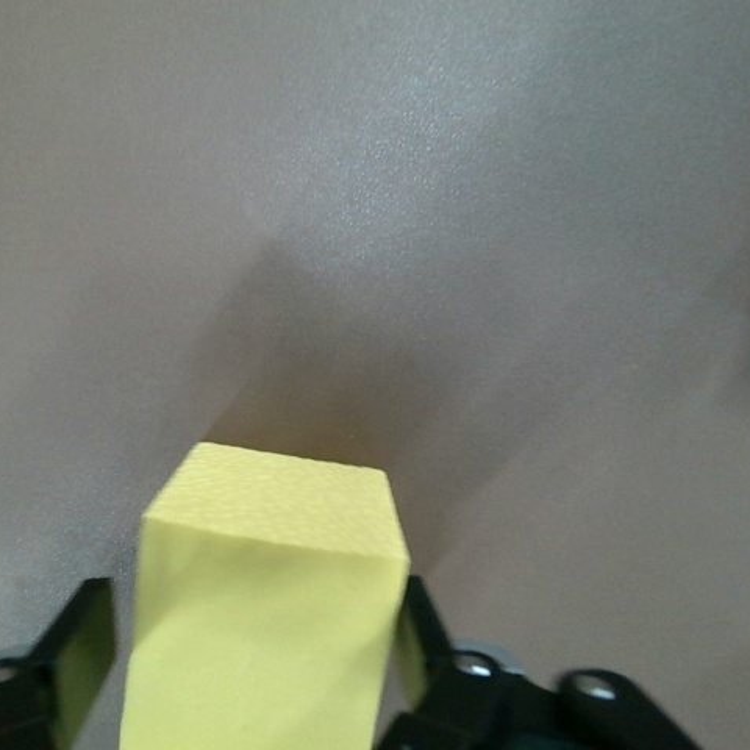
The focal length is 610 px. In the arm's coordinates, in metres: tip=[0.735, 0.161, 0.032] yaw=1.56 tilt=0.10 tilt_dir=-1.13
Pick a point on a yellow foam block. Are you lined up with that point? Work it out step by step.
Yellow foam block: pixel (274, 574)
Where the gripper would land: (253, 597)
Gap right in the picture ≈ 0.009 m
Gap up in the picture ≈ 0.020 m
Picture right, in the arm's axes = (cos(yaw), sin(yaw)) = (cos(1.56), sin(1.56)) = (0.011, 1.000)
Picture up, in the arm's axes = (-sin(yaw), cos(yaw)) = (-1.000, 0.011)
Move = gap right × picture right + gap up × picture up = 0.009 × (0.011, 1.000) + 0.020 × (-1.000, 0.011) = (-0.020, 0.009) m
New position = tip + move = (0.735, 0.161) + (-0.020, 0.009) = (0.715, 0.170) m
Length of the move = √((-0.020)² + 0.009²) = 0.022 m
Lined up (within 0.02 m)? 0.022 ≥ 0.02, so no
